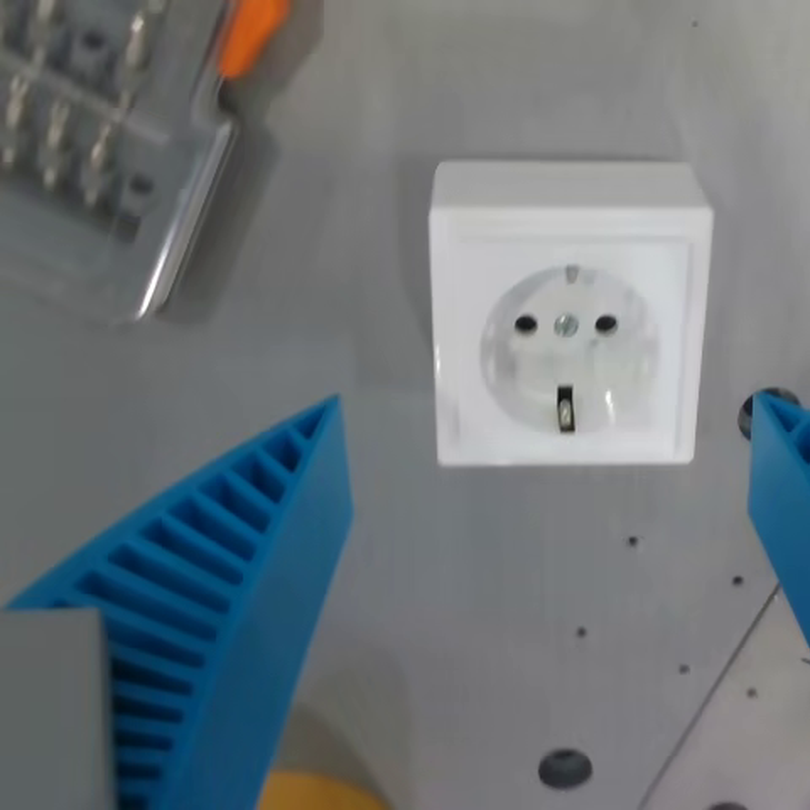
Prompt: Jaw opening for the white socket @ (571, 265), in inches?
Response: 2.4 in.

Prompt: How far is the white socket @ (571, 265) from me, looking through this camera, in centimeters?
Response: 22.1 cm.

